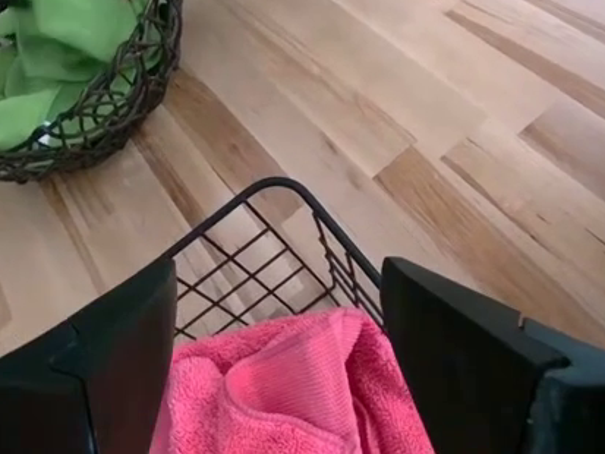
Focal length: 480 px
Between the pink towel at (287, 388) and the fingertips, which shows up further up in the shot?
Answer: the fingertips
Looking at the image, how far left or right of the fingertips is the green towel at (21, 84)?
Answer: left: 20.4cm
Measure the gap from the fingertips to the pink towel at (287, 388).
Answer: 15.9cm
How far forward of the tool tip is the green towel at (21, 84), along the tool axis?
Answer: 32.3cm
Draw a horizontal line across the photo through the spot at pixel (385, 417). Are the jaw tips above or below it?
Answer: above
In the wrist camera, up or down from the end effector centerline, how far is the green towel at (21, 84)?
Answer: up: 0.3cm
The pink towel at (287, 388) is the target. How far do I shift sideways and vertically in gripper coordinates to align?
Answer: right: 1.2cm, down: 12.3cm
